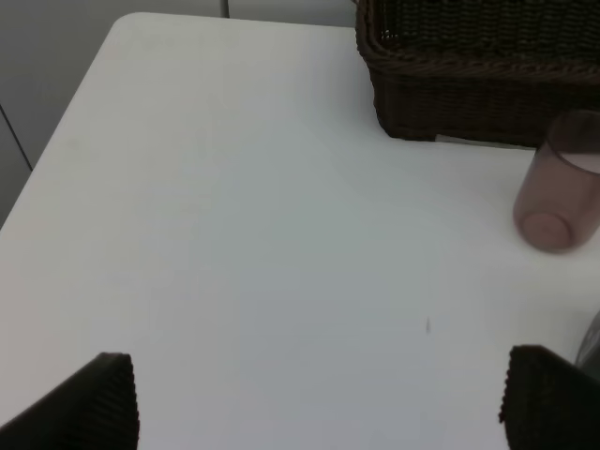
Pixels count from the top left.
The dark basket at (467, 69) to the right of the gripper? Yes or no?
yes
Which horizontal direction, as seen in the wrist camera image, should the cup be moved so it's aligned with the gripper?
left
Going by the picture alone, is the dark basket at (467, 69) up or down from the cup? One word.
up
